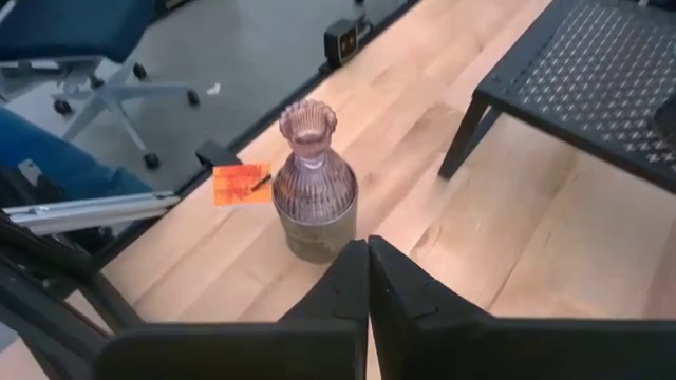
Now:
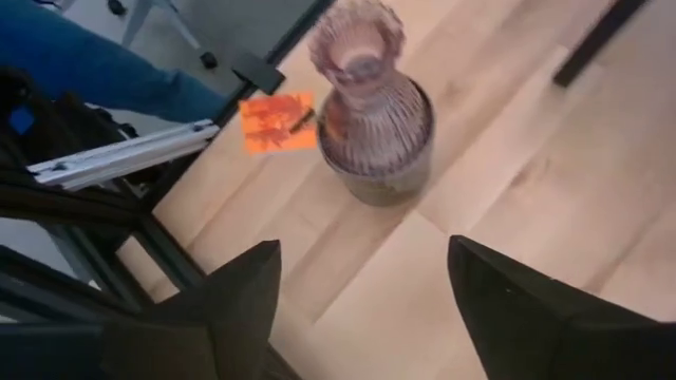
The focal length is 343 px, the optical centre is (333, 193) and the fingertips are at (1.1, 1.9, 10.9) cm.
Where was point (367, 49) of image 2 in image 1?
[313, 130]
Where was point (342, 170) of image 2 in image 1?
[291, 218]
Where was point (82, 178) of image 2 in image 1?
[49, 225]
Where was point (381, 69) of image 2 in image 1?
[323, 138]
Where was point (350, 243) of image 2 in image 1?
[289, 294]
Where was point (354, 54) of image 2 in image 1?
[306, 132]
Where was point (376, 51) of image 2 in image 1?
[321, 128]
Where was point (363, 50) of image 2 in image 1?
[311, 130]
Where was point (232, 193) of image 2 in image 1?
[185, 253]
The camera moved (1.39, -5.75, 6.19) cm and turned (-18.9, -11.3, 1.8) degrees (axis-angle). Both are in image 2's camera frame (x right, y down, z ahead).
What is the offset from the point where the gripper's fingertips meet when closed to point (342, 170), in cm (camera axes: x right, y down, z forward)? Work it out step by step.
Same point in image 1: (291, 218)
Lens distortion: small
Corrected for the turn = (291, 218) rotated by (18.9, 11.3, -1.8) degrees = (358, 103)
Disparity in y = 103 - 170 = -67 px
Pixels from centre = 103 - 193 = -90 px
Depth = (focal length * move down - pixels from centre * move ahead) / disparity = (343 * (-5.75) - (-90) * 6.19) / (-67) = (-1972.25 - (-557.1)) / (-67) = -1415.15 / (-67) = 21.1 cm
Right of the camera = (x - centre x) * depth / focal length = (342 - 333) * 21.1 / 343 = 0.6 cm
Down from the camera = (y - centre y) * depth / focal length = (170 - 193) * 21.1 / 343 = -1.4 cm
Offset = (right, down, depth) - fingertips = (0.6, -1.4, 21.1) - (1.1, 1.9, 10.9) = (-0.5, -3.3, 10.2) cm
Would closing now pinch that exact spot? no
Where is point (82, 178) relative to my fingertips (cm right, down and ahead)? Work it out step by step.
Same point in image 1: (49, 225)
Lens distortion: small
Corrected for the turn = (49, 225) rotated by (18.9, 11.3, -1.8) degrees = (144, 120)
Disparity in x = 144 - 82 = 62 px
Pixels from centre = 144 - 333 = -189 px
Depth = (focal length * move right - pixels from centre * move ahead) / disparity = (343 * 1.39 - (-189) * 6.19) / 62 = (476.77 - (-1169.91)) / 62 = 1646.68 / 62 = 26.6 cm
Right of the camera ≈ -19.7 cm
Down from the camera ≈ -1.1 cm
Offset = (right, down, depth) - fingertips = (-19.7, -1.1, 26.6) - (1.1, 1.9, 10.9) = (-20.8, -3.0, 15.7) cm
Would closing now pinch that exact spot? no
